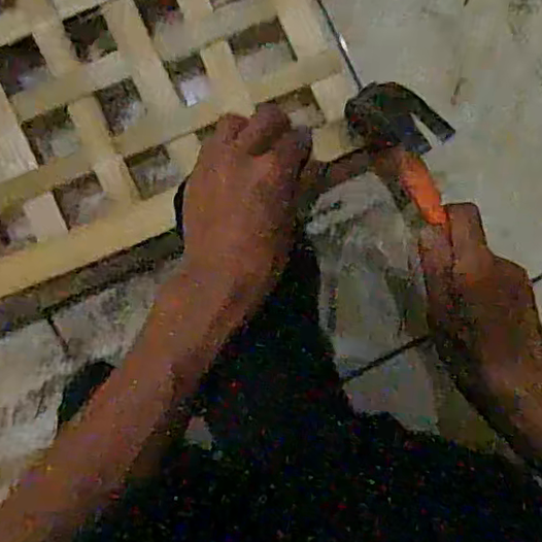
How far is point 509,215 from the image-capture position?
1.659 ft

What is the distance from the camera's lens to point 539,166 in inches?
19.83

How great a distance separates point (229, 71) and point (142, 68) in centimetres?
6.0

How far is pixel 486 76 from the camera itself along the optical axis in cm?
49.5

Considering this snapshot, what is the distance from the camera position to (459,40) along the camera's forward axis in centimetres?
49.0

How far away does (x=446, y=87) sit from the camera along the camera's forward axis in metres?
0.495

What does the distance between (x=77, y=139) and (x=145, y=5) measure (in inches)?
4.09

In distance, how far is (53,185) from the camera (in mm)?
448

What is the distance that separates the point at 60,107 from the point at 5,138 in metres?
0.041

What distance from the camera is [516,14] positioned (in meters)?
0.486

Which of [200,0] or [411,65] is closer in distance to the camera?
[200,0]

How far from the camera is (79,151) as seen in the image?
44.8cm

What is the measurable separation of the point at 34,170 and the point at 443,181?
1.015 feet

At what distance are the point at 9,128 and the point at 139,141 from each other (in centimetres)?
8.6

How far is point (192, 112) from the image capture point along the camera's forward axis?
44.3cm

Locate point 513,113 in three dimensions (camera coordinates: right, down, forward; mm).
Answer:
(200, -130, 499)

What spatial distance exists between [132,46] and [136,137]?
63 millimetres

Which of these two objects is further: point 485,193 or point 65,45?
point 485,193

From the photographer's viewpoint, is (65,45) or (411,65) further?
(411,65)

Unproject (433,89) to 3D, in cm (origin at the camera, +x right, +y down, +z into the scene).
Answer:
(13.2, -14.8, 49.5)

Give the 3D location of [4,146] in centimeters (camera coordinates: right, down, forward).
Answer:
(-17.9, -8.6, 44.1)
